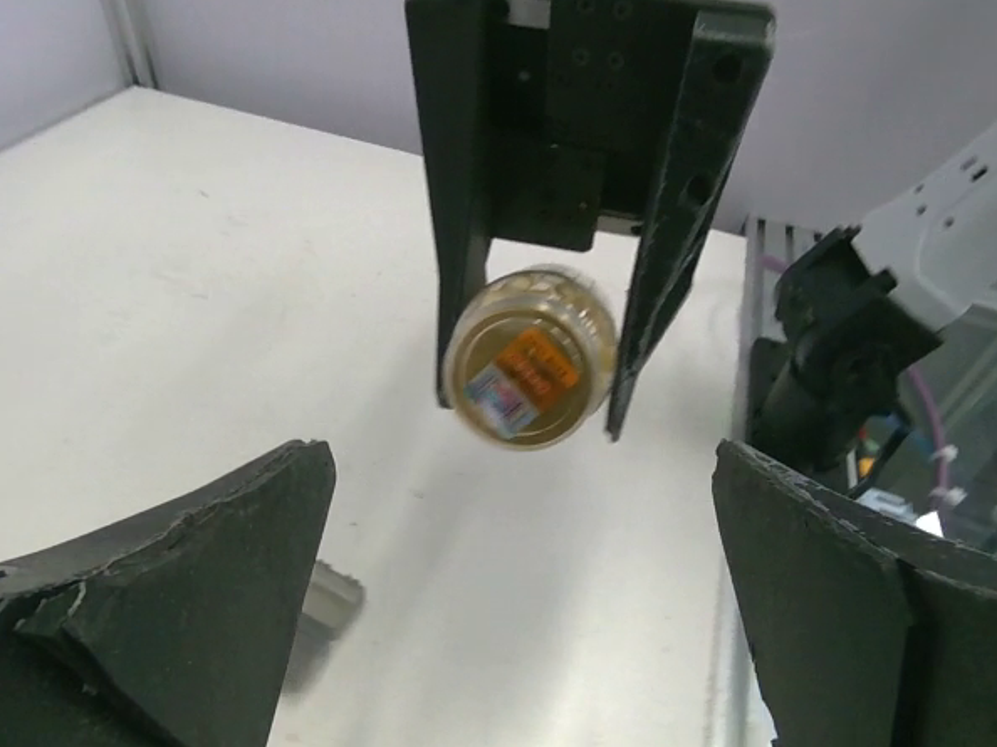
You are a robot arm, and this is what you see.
Q: How far apart are the jaw tips and the bottle? No need to be exact.
A: Roughly 1 inch
